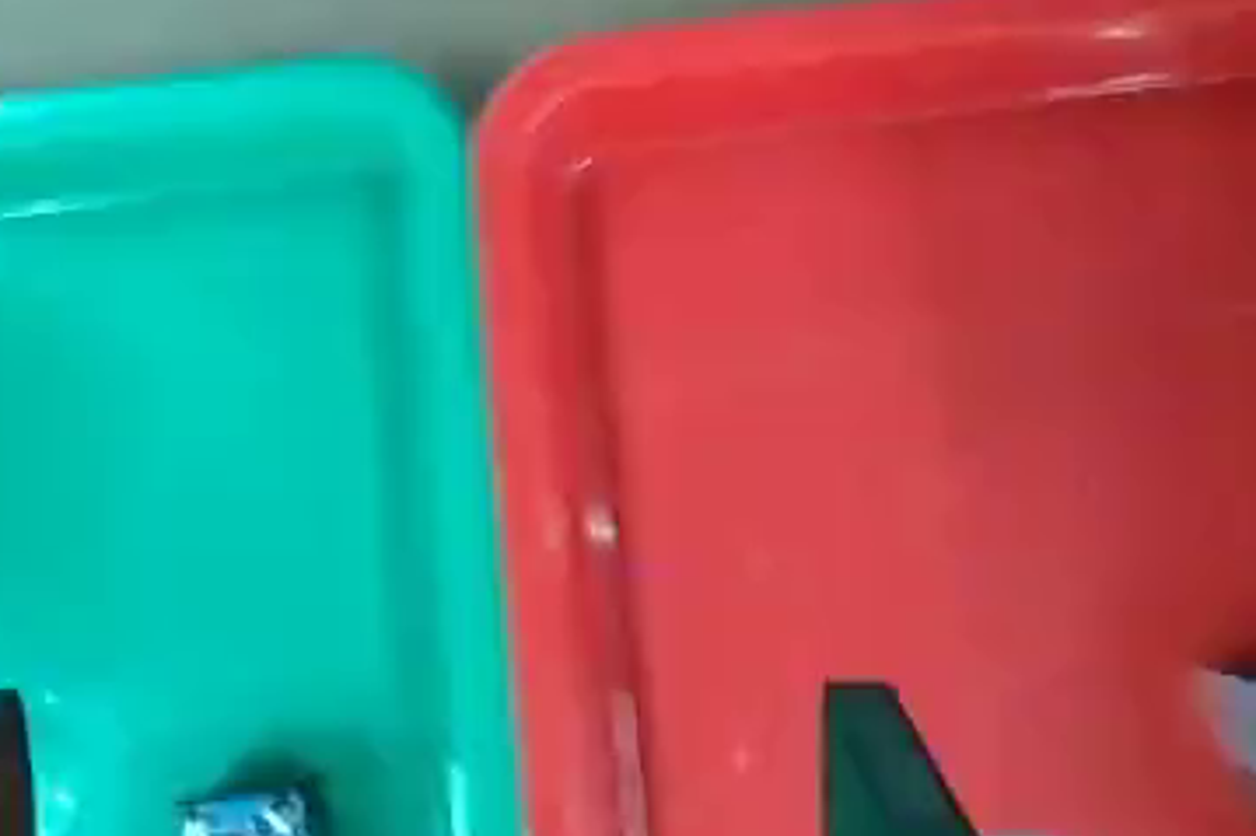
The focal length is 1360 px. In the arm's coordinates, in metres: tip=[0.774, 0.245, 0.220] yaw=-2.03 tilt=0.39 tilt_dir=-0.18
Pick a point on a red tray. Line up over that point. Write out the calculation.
Red tray: at (1023, 355)
Where the gripper would land: (565, 630)
Error right in the picture ≈ 0.122 m
Error up in the picture ≈ 0.070 m
Picture right, in the arm's axes = (cos(yaw), sin(yaw)) = (cos(-2.03), sin(-2.03)) = (-0.443, -0.896)
Picture up, in the arm's axes = (-sin(yaw), cos(yaw)) = (0.896, -0.443)
Move = error right · picture right + error up · picture up = 0.122 · (-0.443, -0.896) + 0.070 · (0.896, -0.443) = (0.009, -0.140) m
Goal = tip + move = (0.774, 0.245) + (0.009, -0.140) = (0.783, 0.105) m
Distance to move = √(0.009² + (-0.140)²) = 0.140 m
Lined up already (within 0.02 m)? 0.140 ≥ 0.02, so no
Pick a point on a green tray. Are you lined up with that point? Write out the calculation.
Green tray: at (75, 404)
Where the gripper would land: (565, 630)
Error right in the picture ≈ -0.143 m
Error up in the picture ≈ 0.061 m
Picture right, in the arm's axes = (cos(yaw), sin(yaw)) = (cos(-2.03), sin(-2.03)) = (-0.443, -0.896)
Picture up, in the arm's axes = (-sin(yaw), cos(yaw)) = (0.896, -0.443)
Move = error right · picture right + error up · picture up = -0.143 · (-0.443, -0.896) + 0.061 · (0.896, -0.443) = (0.118, 0.101) m
Goal = tip + move = (0.774, 0.245) + (0.118, 0.101) = (0.892, 0.346) m
Distance to move = √(0.118² + 0.101²) = 0.155 m
Lined up (within 0.02 m)? 0.155 ≥ 0.02, so no
